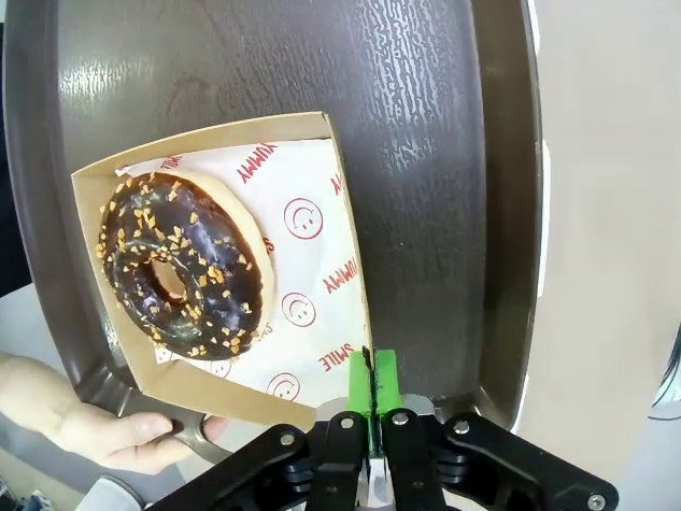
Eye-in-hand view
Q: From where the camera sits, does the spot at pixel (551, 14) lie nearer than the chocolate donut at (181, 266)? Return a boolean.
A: false
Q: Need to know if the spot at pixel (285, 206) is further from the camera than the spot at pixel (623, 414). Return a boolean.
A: false
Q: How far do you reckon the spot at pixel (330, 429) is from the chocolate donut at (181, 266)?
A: 9.2cm
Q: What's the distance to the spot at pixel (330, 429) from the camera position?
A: 10.2cm
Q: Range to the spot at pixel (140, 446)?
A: 22.7cm
